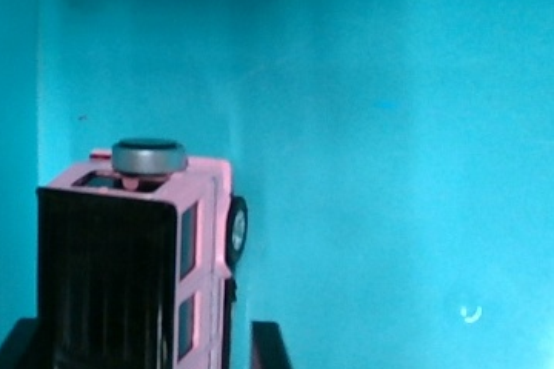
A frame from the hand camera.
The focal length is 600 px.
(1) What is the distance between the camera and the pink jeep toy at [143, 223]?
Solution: The camera sees the pink jeep toy at a depth of 14.9 cm.
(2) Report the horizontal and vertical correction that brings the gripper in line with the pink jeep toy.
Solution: To center the pink jeep toy on the tool axis, the gripper moves 0.1 cm to the left and 3.9 cm up.
